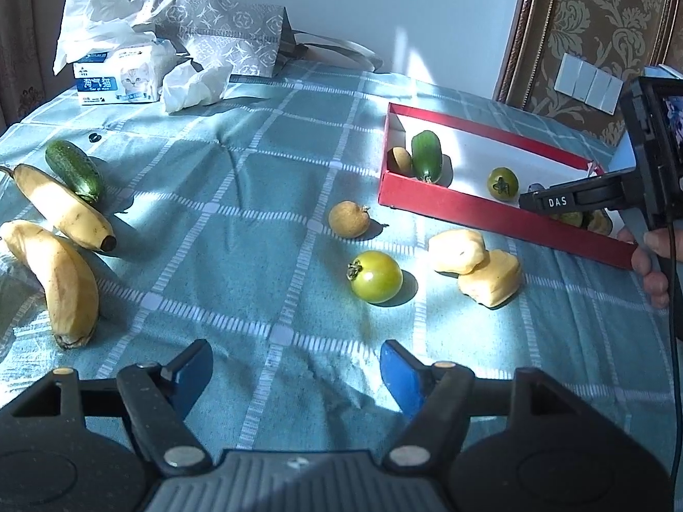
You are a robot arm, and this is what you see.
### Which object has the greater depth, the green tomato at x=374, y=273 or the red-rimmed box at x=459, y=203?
Between the green tomato at x=374, y=273 and the red-rimmed box at x=459, y=203, the object deeper in the scene is the red-rimmed box.

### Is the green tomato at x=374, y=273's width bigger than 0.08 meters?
no

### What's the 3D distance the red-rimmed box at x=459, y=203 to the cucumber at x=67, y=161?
The Euclidean distance from the red-rimmed box at x=459, y=203 to the cucumber at x=67, y=161 measures 0.355 meters.

